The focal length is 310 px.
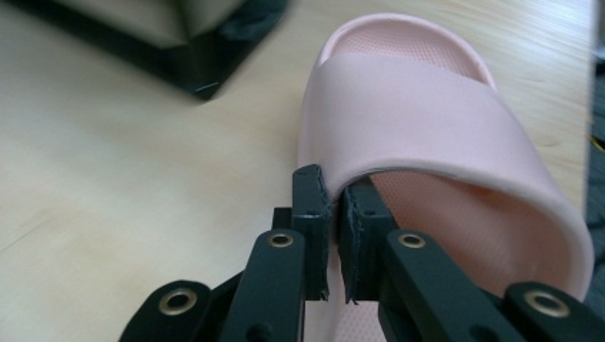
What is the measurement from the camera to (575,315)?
0.053 metres

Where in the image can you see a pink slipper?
(428, 134)

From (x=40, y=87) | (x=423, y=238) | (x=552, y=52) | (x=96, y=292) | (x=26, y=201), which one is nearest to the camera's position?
(x=423, y=238)

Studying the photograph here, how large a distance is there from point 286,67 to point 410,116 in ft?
0.516

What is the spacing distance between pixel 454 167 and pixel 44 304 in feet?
0.660

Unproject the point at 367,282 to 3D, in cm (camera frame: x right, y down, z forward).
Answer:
(1.6, 2.8, 7.7)

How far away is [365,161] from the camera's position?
0.313 ft

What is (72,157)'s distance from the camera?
20.0cm

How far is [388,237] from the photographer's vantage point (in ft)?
0.233

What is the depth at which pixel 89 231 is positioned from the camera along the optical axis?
0.580ft

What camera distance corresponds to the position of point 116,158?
20.1cm

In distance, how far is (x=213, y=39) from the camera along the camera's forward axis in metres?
0.235

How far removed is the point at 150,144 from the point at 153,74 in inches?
2.57

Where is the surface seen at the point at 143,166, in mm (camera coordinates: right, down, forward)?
(-103, -3, 200)

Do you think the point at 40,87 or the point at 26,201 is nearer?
the point at 26,201

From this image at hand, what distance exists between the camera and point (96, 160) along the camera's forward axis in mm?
200

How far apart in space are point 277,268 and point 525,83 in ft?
0.976

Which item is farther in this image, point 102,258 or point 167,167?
point 167,167
